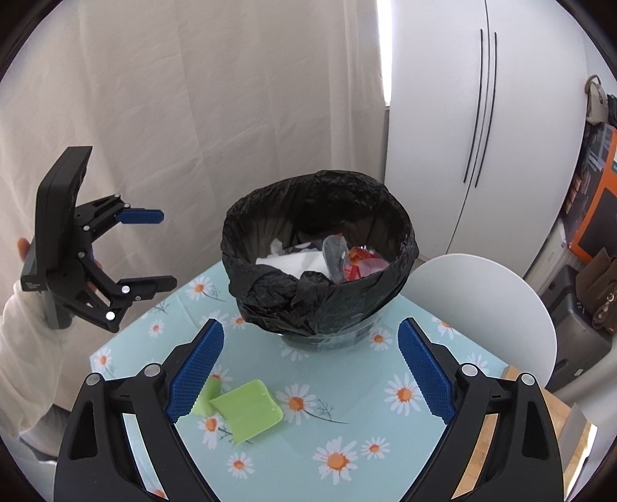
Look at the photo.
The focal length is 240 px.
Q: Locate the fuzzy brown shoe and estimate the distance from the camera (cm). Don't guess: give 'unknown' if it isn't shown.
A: unknown
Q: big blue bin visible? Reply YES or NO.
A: NO
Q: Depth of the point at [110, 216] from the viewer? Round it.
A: 19 cm
